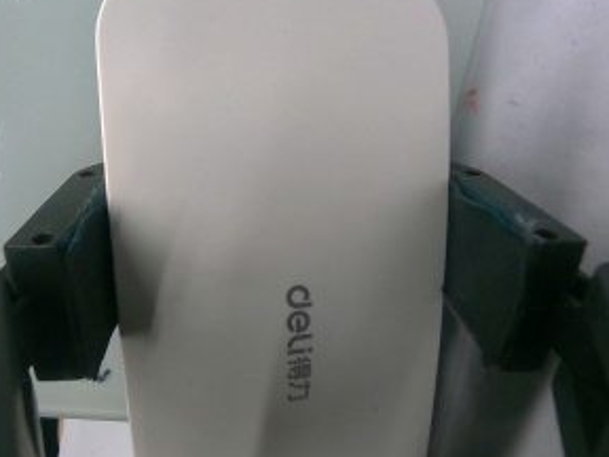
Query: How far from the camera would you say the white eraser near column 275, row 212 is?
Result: The depth is 3.5 in.
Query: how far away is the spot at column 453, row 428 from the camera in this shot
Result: I'd estimate 4.1 in.
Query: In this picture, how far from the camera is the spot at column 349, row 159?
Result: The camera is 3.6 in from the spot at column 349, row 159.
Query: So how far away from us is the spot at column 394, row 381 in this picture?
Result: About 4.0 in from the camera.
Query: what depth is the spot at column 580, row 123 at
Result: Approximately 3.8 in.
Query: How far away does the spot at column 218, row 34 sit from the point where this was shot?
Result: It's about 3.2 in away.
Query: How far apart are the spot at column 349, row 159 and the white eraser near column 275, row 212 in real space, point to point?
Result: I'd say 0.7 in.
